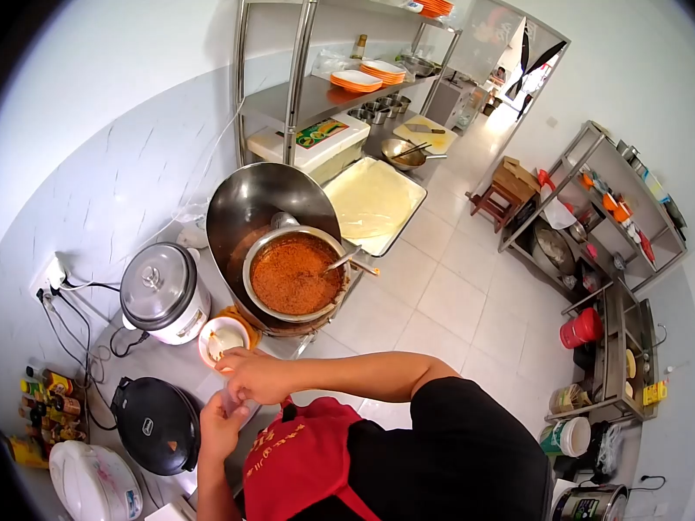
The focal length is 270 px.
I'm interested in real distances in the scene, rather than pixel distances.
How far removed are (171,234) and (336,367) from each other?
82.0cm

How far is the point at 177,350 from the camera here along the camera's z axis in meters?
0.715

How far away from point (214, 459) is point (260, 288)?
1.436 feet

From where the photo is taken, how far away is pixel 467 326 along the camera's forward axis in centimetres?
182.1

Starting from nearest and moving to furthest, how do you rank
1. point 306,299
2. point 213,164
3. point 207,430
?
point 207,430, point 306,299, point 213,164

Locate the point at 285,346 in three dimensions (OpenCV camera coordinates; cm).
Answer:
(-19.9, 26.8, 79.7)

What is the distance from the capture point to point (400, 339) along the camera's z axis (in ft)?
5.331

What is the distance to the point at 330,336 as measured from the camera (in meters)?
1.561

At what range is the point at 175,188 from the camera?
725mm

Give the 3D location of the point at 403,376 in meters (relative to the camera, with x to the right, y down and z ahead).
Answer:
(0.081, 0.172, 0.363)

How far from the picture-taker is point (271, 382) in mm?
353

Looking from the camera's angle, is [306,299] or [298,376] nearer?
[298,376]

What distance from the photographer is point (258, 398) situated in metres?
0.351

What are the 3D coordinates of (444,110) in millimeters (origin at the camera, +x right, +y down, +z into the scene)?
(1041, -1712, 2516)

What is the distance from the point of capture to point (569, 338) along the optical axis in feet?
5.962

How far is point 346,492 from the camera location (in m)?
0.191

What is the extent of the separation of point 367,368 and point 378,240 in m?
0.641

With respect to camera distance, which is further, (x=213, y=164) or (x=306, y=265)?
(x=213, y=164)

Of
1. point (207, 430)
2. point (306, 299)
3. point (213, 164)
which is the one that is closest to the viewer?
point (207, 430)

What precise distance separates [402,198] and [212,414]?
3.367 ft

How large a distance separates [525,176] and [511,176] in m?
0.148

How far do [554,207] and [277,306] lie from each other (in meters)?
2.313
